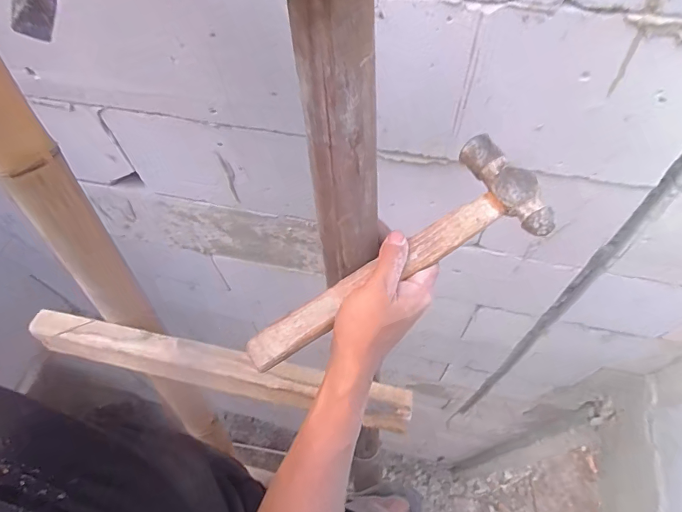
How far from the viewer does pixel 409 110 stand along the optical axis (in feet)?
1.665

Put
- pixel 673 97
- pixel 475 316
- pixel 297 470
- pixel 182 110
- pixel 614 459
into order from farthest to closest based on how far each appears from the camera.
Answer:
pixel 614 459 > pixel 475 316 > pixel 182 110 > pixel 673 97 > pixel 297 470

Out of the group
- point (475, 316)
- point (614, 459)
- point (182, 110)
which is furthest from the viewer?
point (614, 459)

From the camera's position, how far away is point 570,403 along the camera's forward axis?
4.131 feet

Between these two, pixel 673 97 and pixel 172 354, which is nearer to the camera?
pixel 673 97

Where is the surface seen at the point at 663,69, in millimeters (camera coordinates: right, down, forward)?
(296, -170, 396)

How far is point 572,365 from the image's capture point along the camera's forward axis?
103.3 centimetres

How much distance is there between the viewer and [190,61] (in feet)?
1.721

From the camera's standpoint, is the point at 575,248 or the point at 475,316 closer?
the point at 575,248

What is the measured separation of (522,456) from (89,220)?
208.9 cm

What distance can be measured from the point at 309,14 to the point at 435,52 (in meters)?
0.219

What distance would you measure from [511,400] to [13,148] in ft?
4.661

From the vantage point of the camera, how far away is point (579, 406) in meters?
1.255

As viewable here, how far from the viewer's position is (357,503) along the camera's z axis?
799 millimetres

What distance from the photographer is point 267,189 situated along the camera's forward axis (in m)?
0.705

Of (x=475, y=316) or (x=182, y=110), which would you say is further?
(x=475, y=316)

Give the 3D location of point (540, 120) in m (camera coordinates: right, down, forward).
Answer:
(0.218, -0.148, 0.473)

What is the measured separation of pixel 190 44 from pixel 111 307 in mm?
346

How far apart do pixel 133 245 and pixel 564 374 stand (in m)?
1.128

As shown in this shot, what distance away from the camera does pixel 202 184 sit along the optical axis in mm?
736

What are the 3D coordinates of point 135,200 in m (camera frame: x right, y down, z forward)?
(-0.398, -0.108, 0.834)

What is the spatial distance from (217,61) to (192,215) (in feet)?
1.243

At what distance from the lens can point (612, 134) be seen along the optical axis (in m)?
0.467
